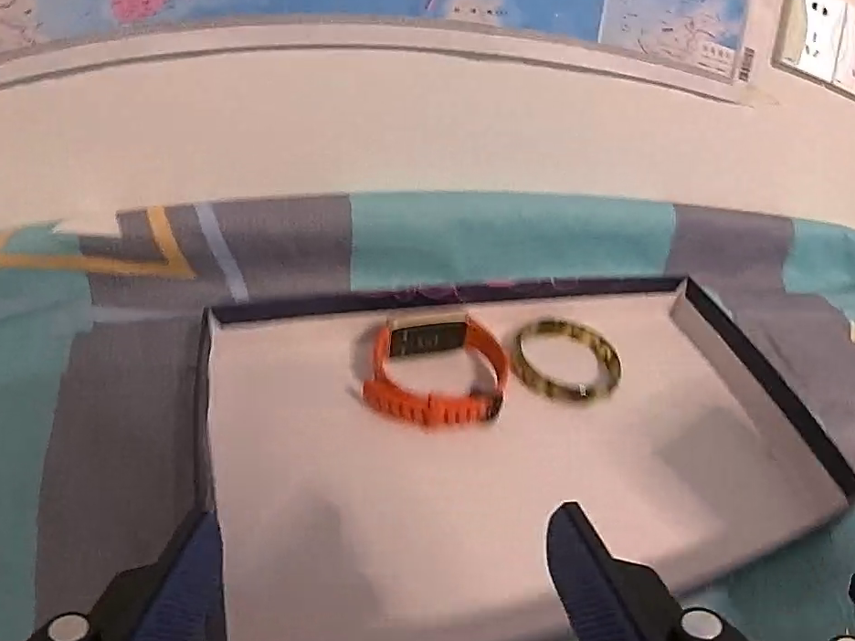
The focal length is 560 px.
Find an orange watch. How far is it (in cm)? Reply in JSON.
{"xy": [425, 338], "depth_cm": 28.2}
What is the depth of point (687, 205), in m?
0.394
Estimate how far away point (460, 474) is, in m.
0.237
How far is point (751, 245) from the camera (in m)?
0.417
